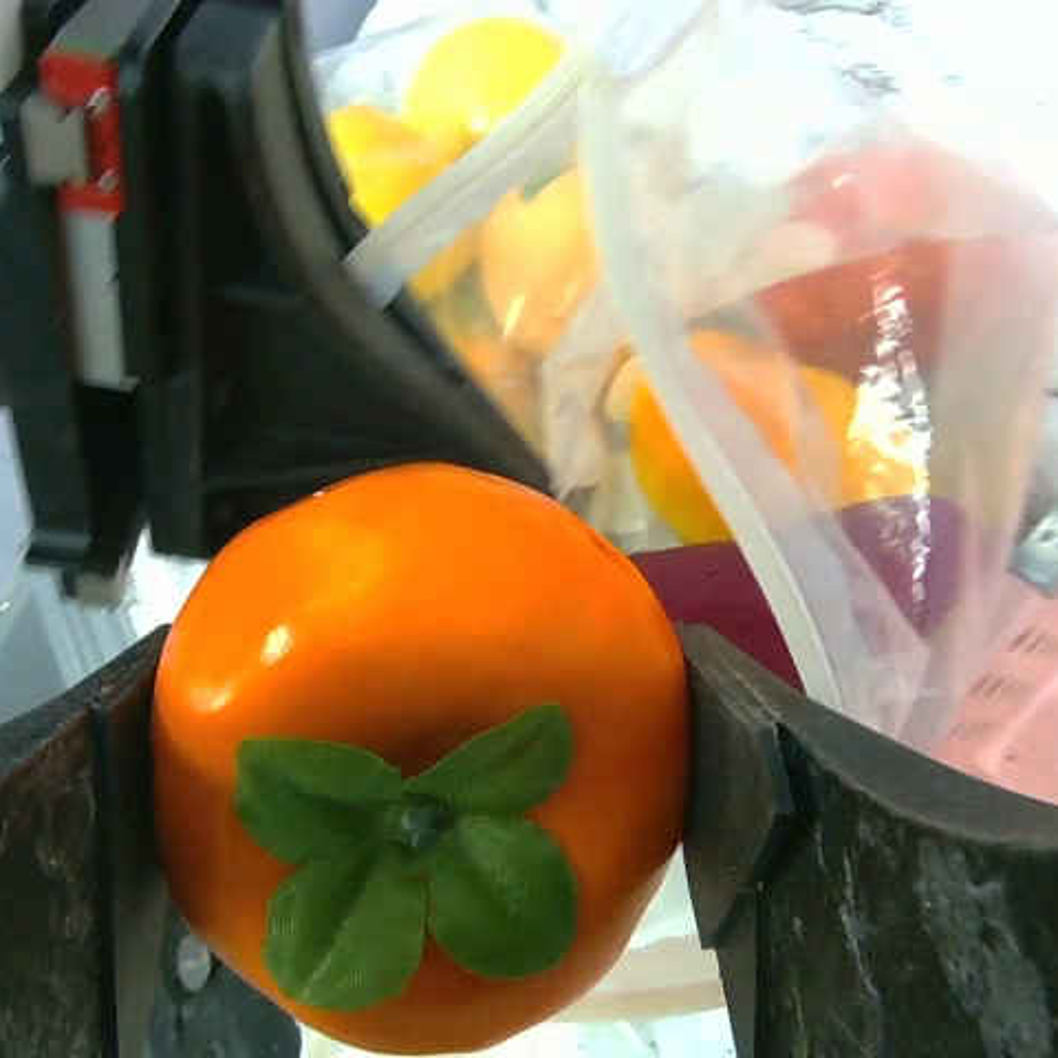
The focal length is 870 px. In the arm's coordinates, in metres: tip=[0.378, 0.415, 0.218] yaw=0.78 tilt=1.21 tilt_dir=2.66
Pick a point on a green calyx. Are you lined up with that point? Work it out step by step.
Green calyx: pixel (400, 860)
Spot straight below the gripper: (798, 677)
Gap right in the image ≈ 0.031 m (measured in the arm's xy plane; from this camera angle, the point appears left of the landing spot)
Gap up in the image ≈ -0.028 m
Image right, in the arm's axes = (cos(yaw), sin(yaw)) = (cos(0.78), sin(0.78)) = (0.711, 0.703)
Image up, in the arm's axes = (-sin(yaw), cos(yaw)) = (-0.703, 0.711)
Move = gap right × image right + gap up × image up = 0.031 × (0.711, 0.703) + (-0.028) × (-0.703, 0.711) = (0.042, 0.002) m
Goal = tip + move = (0.378, 0.415) + (0.042, 0.002) = (0.420, 0.417) m
Length of the move = √(0.042² + 0.002²) = 0.042 m
Lined up (within 0.02 m)? 0.042 ≥ 0.02, so no
